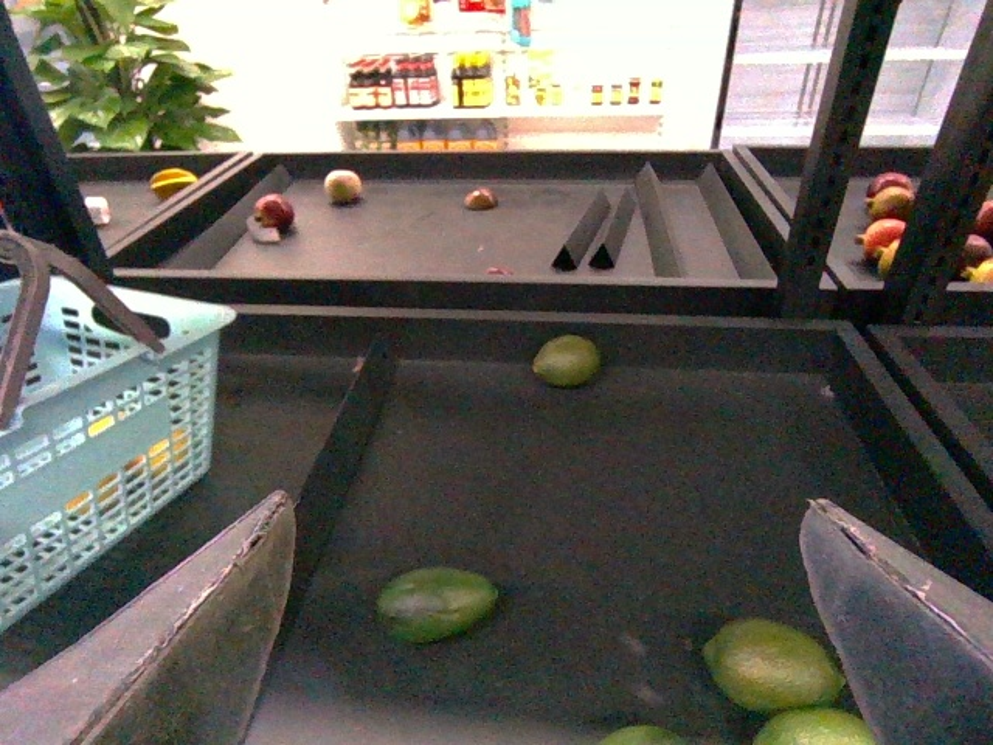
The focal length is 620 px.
How far forward, along the gripper's axis, is the likely lemon @ [767, 666] from the tips of the jaws? -> 0.195m.
Q: lateral offset of the likely lemon @ [767, 666] from the end effector's fingertips. -> 0.180m to the right.
What vertical offset, in the gripper frame, lies between the likely lemon @ [767, 666] and the gripper's approach axis? -> 0.317m down.
